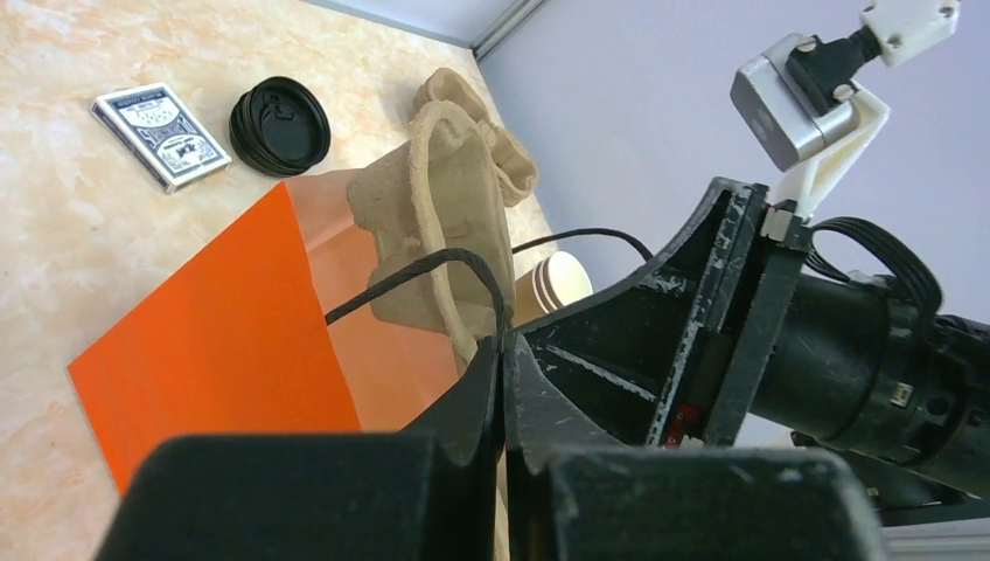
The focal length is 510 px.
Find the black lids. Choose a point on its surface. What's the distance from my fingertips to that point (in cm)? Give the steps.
Where the fingertips would meet: pixel (503, 346), depth ~ 14.9 cm
Black lids: pixel (280, 124), depth ~ 51.2 cm
Forward = object depth - fingertip depth = 51.2 - 14.9 = 36.3 cm
Right of the fingertips ~ -22.7 cm
Down from the fingertips ~ -17.9 cm
Total distance = sqrt(forward**2 + right**2 + down**2) = sqrt(36.3**2 + (-22.7)**2 + (-17.9)**2) = 46.4 cm
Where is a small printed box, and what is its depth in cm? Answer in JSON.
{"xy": [160, 136], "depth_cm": 44.4}
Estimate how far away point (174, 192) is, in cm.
45.1
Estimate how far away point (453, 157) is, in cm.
23.8
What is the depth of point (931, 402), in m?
0.157
